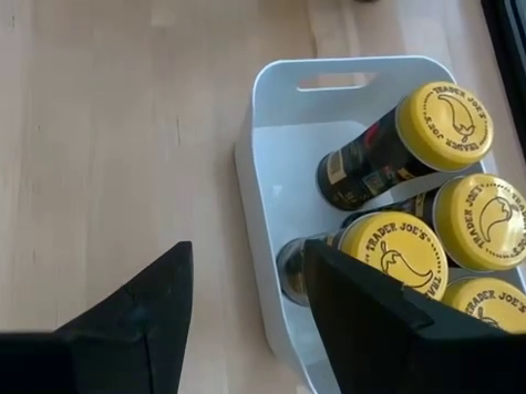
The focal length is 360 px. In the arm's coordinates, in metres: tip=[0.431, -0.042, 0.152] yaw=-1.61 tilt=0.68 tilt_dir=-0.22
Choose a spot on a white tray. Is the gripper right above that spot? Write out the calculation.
White tray: at (269, 166)
Spot straight below the gripper: (195, 290)
Offset right in the picture ~ 0.055 m
Offset up in the picture ~ 0.094 m
Picture right, in the arm's axes = (cos(yaw), sin(yaw)) = (cos(-1.61), sin(-1.61)) = (-0.039, -0.999)
Picture up, in the arm's axes = (-sin(yaw), cos(yaw)) = (0.999, -0.039)
Move = offset right * picture right + offset up * picture up = 0.055 * (-0.039, -0.999) + 0.094 * (0.999, -0.039) = (0.092, -0.059) m
Goal = tip + move = (0.431, -0.042) + (0.092, -0.059) = (0.523, -0.101) m
Length of the move = sqrt(0.092**2 + (-0.059)**2) = 0.109 m
Lined up (within 0.02 m)? 0.109 >= 0.02, so no
